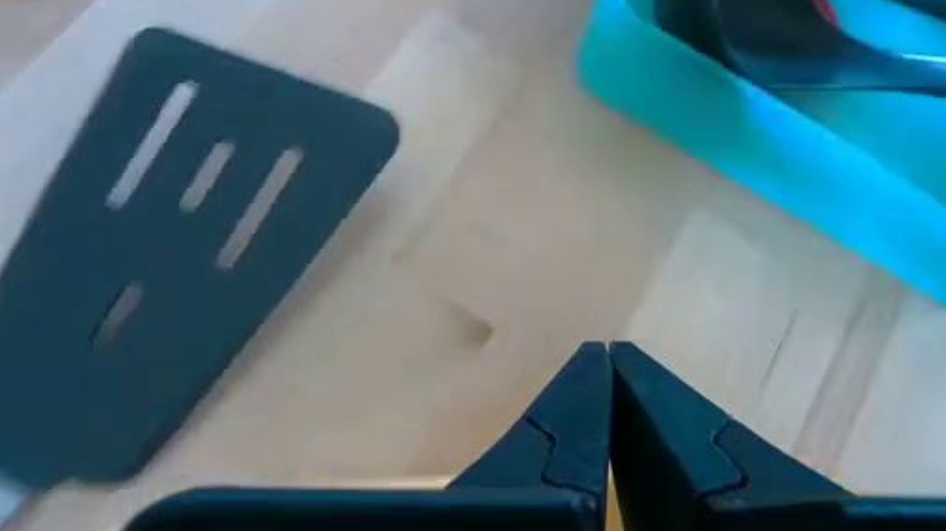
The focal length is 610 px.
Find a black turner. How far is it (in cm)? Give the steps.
Location: (153, 255)
Endpoints: (18, 243), (210, 387)
Apparent size = √((210 - 18)² + (387 - 243)²) = 240 px
True size ≈ 7.2 cm
Depth = focal length · true size / apparent size = 610 · 7.2 / 240 = 18.3 cm
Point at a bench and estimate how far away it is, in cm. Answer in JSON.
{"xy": [502, 200], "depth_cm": 25.4}
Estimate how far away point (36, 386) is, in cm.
19.1
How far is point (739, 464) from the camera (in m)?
0.06
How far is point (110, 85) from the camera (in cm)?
18.5
